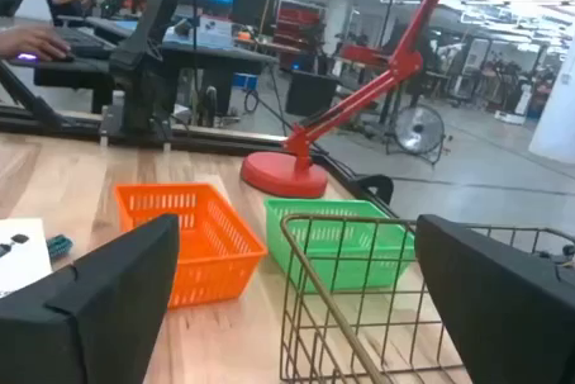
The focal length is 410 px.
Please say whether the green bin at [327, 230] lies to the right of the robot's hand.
yes
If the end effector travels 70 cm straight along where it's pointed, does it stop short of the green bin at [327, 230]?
no
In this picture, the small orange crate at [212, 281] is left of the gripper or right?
left
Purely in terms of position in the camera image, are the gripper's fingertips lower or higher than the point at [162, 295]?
higher
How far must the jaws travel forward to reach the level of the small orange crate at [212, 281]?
20.5 cm
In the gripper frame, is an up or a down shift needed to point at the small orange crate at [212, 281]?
down
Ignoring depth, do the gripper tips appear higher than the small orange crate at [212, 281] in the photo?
yes
